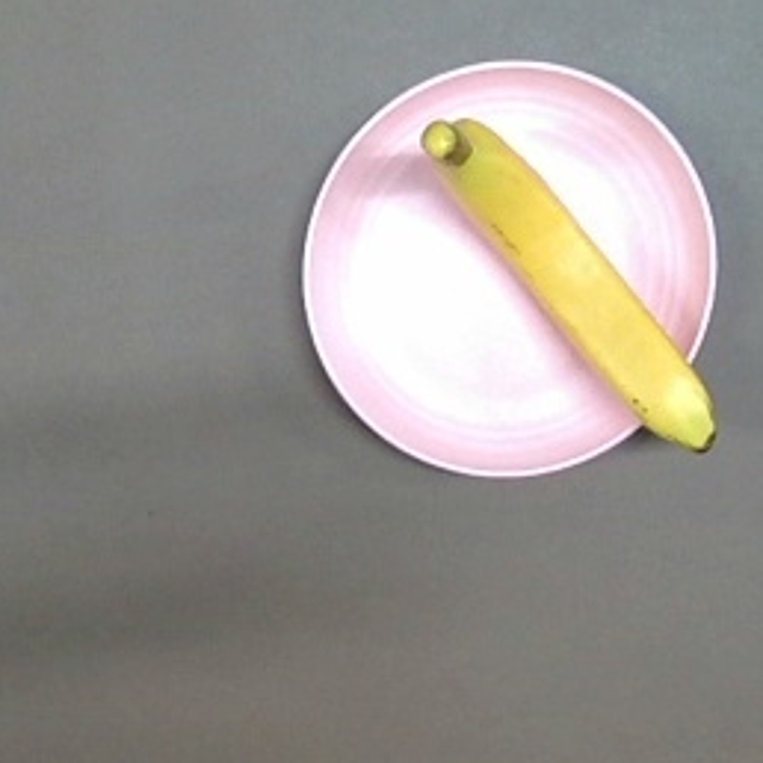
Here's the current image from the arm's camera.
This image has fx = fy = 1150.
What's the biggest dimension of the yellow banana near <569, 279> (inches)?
7.6
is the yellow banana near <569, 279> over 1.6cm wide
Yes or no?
yes
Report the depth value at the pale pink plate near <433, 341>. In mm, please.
571
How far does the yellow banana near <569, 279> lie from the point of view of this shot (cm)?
51.6
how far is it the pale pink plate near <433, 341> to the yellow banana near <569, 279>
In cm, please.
8.1
